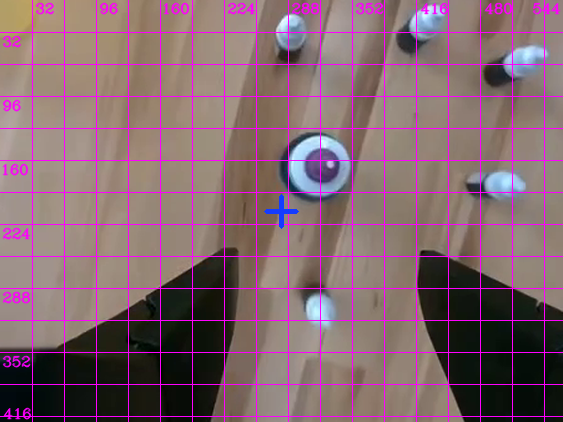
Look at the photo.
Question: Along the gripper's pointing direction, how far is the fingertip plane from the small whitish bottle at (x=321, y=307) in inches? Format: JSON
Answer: {"value_in": 4.2}

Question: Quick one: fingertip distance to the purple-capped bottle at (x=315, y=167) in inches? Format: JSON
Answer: {"value_in": 2.8}

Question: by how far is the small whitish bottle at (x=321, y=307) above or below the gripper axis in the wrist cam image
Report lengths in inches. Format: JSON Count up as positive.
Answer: {"up_in": -3.3}

